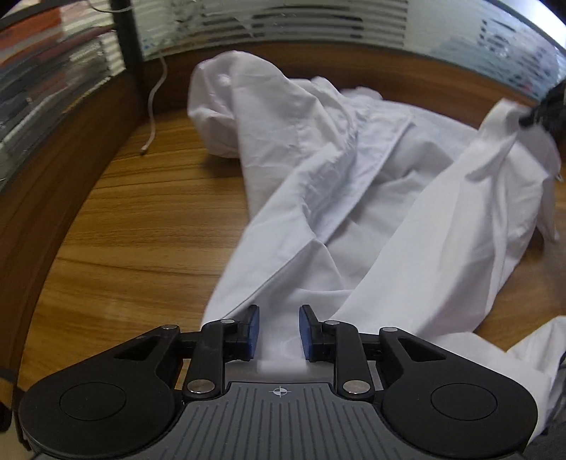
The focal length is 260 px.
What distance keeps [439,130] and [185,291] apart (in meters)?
0.417

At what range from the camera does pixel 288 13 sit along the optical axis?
1.181ft

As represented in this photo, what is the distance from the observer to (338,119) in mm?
299

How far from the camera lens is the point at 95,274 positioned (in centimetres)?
24.9

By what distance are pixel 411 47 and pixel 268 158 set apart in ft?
1.336

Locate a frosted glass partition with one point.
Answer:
(283, 21)

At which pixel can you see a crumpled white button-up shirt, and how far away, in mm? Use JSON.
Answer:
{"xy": [353, 176], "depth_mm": 278}

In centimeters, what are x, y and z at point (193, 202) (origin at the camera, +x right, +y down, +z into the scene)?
(-11.1, -4.8, 30.8)

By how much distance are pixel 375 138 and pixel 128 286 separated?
1.089 feet

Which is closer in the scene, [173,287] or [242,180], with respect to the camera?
[173,287]

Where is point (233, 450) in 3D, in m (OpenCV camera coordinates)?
(-0.010, 0.039, 0.037)

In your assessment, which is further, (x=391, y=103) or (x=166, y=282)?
(x=391, y=103)

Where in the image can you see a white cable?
[151,117]

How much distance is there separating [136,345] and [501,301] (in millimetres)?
325

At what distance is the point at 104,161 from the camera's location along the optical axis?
1.129ft

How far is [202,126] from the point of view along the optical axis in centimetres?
30.1

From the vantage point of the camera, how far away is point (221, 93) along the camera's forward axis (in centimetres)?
29.1

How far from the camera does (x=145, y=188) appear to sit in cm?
32.9

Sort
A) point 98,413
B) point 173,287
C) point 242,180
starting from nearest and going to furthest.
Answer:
point 98,413, point 173,287, point 242,180

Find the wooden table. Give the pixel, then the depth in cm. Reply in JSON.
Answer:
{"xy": [141, 219], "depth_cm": 29.4}

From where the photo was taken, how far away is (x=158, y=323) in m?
0.219
